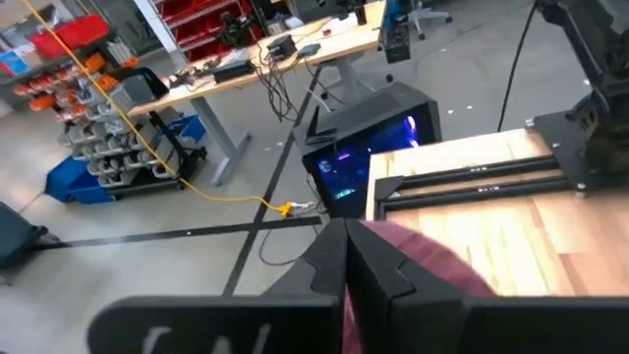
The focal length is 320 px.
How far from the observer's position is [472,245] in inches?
20.01

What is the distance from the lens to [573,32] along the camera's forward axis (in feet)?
1.67

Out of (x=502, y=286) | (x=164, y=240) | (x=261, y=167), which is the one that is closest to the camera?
(x=502, y=286)

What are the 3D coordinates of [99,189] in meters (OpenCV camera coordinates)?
(-2.008, 0.082, 2.911)

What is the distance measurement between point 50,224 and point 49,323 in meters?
1.50

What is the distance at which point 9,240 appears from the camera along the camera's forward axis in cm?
276.9

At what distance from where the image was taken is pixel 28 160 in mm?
4023

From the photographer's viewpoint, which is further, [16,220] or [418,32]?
[418,32]

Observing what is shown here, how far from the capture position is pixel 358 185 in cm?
137.7

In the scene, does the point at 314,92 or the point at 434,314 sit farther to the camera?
the point at 314,92

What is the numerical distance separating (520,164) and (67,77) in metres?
2.93

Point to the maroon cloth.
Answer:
(436, 270)

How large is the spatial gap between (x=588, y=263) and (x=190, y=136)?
3.17 m

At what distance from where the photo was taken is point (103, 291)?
2087mm

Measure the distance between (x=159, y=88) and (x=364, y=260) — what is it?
2482 mm

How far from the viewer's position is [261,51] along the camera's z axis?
6.863ft

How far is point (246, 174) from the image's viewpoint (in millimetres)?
2591

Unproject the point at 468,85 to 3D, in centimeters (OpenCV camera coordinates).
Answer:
(116.4, -73.5, 243.9)
